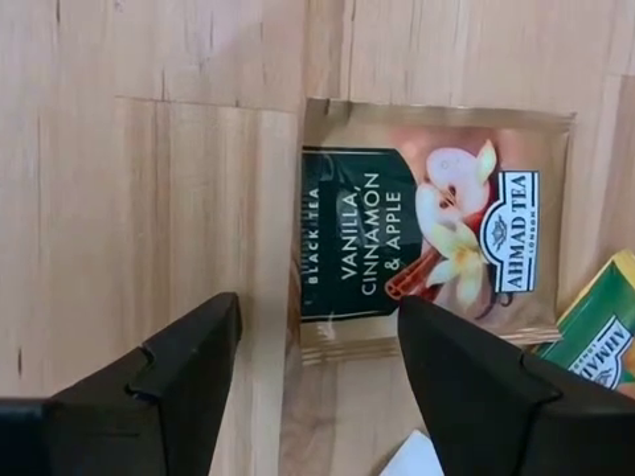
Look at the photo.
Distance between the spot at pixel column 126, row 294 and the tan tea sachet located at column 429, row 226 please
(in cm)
7.3 centimetres

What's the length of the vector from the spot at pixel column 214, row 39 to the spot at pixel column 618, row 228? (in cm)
11.9 centimetres

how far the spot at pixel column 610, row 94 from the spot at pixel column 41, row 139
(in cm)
14.0 centimetres

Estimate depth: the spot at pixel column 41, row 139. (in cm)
8.4 centimetres

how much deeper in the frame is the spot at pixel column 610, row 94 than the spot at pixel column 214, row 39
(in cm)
2.9 centimetres

